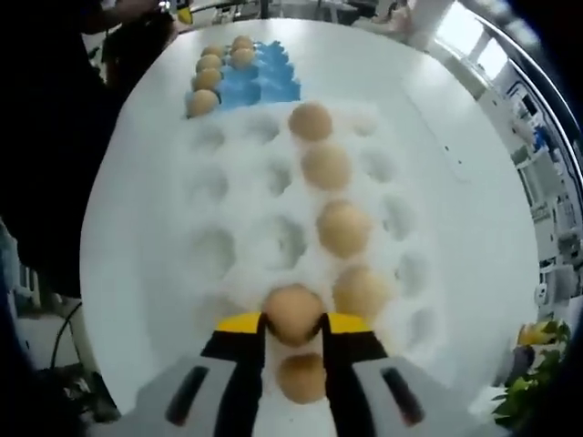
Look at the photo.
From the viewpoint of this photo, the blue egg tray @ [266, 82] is 18.2 centimeters away.
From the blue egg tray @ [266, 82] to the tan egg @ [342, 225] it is 19.1 centimeters.
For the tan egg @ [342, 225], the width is 4.0 centimeters.
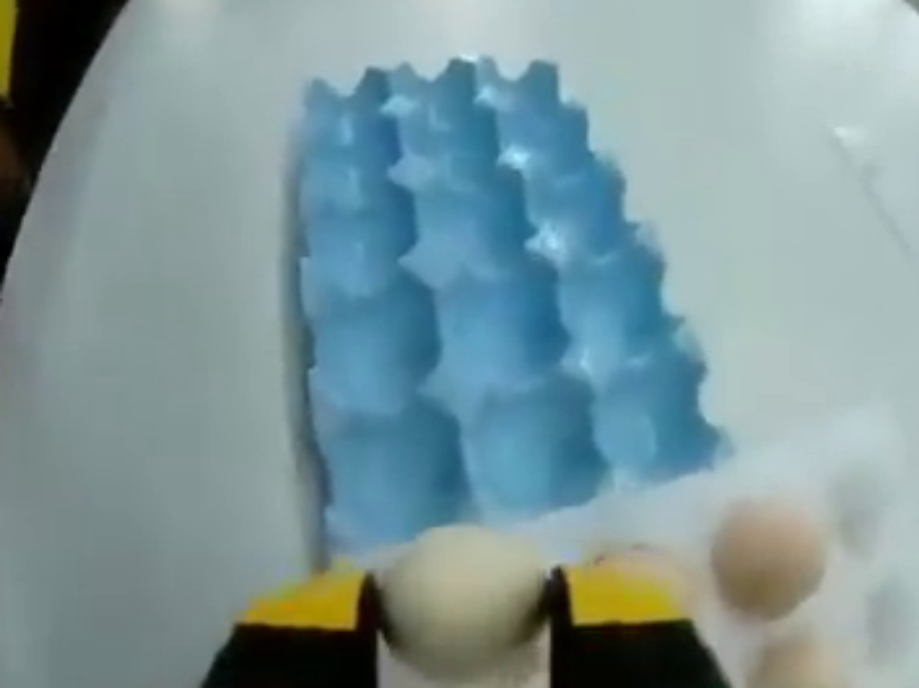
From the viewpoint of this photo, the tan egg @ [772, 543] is 14.5 centimeters away.
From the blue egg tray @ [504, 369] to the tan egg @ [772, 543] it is 11.3 centimeters.
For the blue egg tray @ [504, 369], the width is 14.1 centimeters.
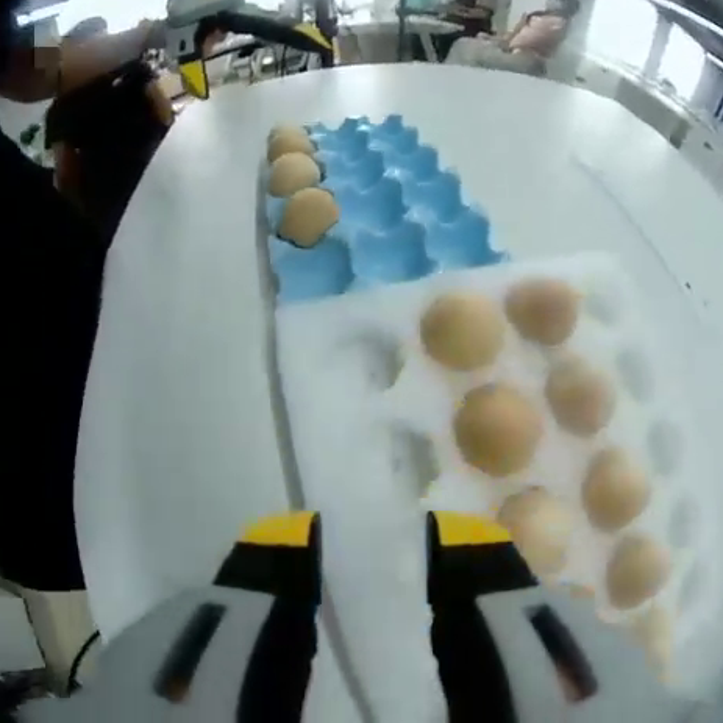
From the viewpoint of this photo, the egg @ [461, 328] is 15.0 centimeters away.
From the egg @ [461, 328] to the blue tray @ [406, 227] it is 8.6 centimeters.
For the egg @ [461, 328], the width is 4.3 centimeters.
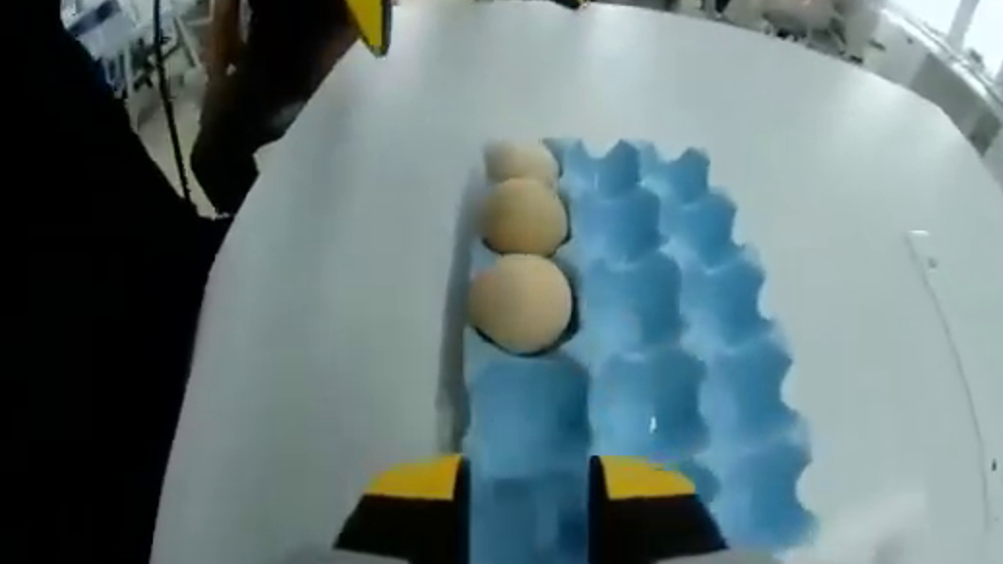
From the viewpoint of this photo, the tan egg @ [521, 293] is 15.4 centimeters away.
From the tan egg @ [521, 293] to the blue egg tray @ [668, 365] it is 6.8 centimeters.
